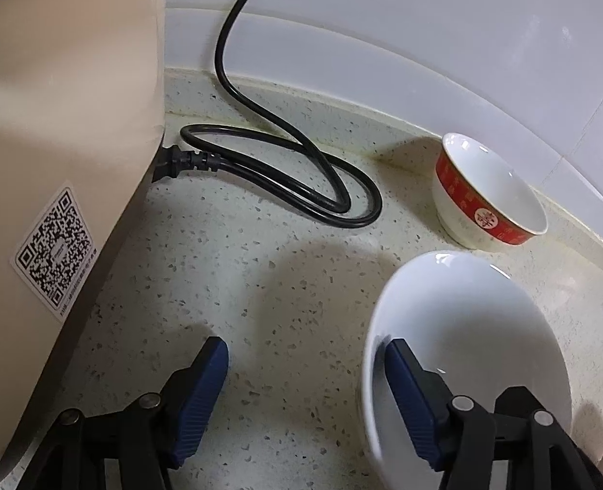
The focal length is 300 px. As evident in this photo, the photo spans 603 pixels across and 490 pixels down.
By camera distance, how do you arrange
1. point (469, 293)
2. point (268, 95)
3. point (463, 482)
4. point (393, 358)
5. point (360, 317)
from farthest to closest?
point (268, 95)
point (360, 317)
point (469, 293)
point (393, 358)
point (463, 482)

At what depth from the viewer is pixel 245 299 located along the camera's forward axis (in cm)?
14.0

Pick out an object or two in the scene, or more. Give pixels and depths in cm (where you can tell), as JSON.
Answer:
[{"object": "red band", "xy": [467, 195]}, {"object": "speckled counter", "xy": [262, 279], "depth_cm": 15.0}, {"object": "cream appliance", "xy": [20, 124]}, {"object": "plain white bowl", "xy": [470, 347], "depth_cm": 12.5}]

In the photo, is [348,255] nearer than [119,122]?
No

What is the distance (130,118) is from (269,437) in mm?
135

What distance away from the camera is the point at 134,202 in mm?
110

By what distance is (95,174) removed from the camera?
0.075m

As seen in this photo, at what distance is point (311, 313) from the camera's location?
5.68 inches

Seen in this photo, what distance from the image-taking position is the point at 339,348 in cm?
13.6

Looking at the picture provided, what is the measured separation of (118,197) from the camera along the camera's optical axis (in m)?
0.093

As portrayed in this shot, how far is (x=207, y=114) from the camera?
228 millimetres

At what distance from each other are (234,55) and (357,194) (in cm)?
14.9

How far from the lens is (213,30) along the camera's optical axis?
18.5cm

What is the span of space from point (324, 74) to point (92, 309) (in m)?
0.225

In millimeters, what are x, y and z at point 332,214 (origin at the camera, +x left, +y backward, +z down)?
(-19, -181, -18)

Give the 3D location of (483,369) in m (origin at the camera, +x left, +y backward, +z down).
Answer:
(-0.090, -0.119, 0.060)

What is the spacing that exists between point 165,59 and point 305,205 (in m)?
0.181
